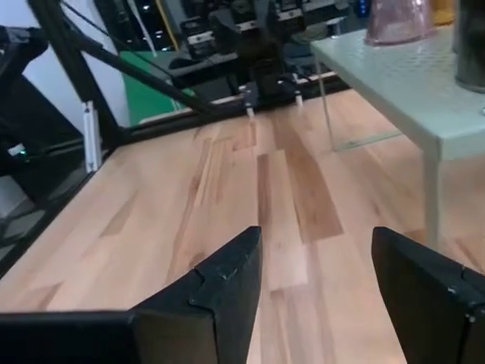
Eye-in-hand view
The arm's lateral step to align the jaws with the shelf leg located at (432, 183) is 5.5 centimeters right.
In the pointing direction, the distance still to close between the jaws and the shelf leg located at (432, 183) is 4.8 centimeters.
